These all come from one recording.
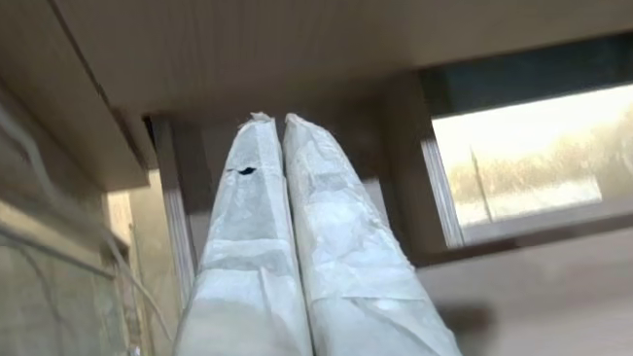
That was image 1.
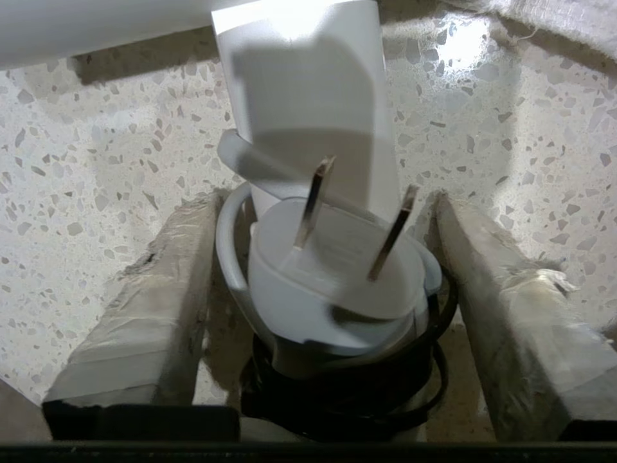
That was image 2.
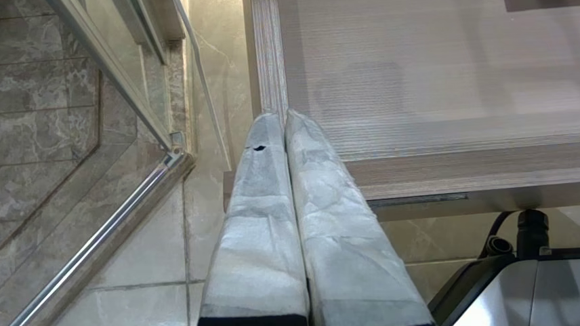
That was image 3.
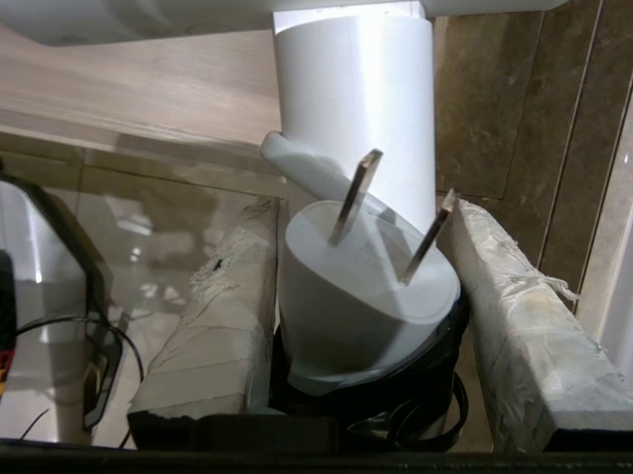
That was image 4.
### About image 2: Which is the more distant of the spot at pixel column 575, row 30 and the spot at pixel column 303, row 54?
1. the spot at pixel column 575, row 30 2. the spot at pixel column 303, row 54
1

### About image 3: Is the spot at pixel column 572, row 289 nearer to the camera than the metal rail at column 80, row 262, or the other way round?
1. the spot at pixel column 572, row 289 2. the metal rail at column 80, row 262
1

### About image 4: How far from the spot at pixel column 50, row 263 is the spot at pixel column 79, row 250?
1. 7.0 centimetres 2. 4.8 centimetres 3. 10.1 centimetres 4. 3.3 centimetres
2

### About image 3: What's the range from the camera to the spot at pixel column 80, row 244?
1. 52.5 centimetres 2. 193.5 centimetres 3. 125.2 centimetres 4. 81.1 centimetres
1

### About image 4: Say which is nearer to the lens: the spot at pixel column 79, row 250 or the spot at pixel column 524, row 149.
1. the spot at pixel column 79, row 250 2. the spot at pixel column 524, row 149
2

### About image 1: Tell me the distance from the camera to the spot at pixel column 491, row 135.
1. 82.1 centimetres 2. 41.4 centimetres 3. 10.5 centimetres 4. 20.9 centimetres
1

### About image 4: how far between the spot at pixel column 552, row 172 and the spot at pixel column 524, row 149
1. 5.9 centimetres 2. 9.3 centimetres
1

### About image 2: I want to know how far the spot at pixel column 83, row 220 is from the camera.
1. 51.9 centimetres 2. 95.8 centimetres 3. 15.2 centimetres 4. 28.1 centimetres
3

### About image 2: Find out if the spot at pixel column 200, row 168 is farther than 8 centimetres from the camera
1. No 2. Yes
2

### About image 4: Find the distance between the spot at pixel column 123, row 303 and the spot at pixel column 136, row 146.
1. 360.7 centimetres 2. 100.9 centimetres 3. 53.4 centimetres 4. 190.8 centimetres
3

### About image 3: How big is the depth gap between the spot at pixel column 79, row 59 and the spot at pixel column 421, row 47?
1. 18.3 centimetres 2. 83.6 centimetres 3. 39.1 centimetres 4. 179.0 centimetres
1

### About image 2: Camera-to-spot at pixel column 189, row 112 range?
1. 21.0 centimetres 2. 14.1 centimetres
2

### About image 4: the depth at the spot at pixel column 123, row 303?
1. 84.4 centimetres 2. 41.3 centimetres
1

